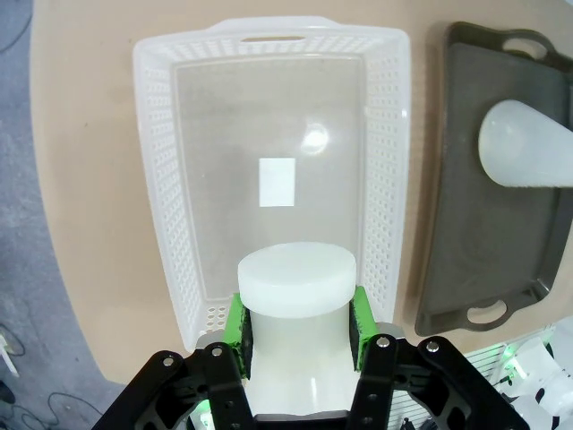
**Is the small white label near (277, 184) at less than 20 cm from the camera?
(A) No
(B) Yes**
A

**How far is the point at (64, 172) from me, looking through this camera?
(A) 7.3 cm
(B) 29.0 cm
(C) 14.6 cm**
B

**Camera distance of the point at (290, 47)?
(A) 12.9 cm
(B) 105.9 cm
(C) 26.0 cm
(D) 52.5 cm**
C

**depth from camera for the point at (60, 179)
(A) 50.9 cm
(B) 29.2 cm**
B

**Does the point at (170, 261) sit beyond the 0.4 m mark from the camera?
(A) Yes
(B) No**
B

